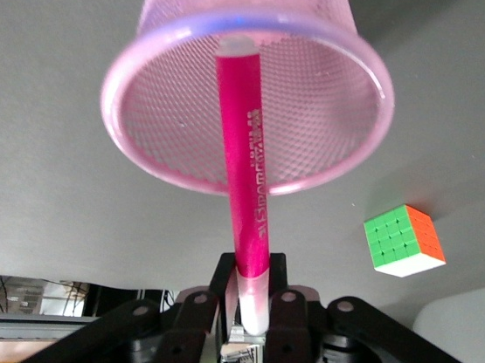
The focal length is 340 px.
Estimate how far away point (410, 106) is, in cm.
25.3
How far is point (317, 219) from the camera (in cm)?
40.4
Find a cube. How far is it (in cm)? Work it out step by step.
Location: (404, 243)
Endpoints: (370, 251), (435, 231)
Size in pixels = √((435 − 370)² + (251 − 231)²) = 68 px
True size ≈ 8.0 cm
Depth = focal length × true size / size in pixels = 340 × 8.0 / 68 = 40.0 cm
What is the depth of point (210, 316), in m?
0.109
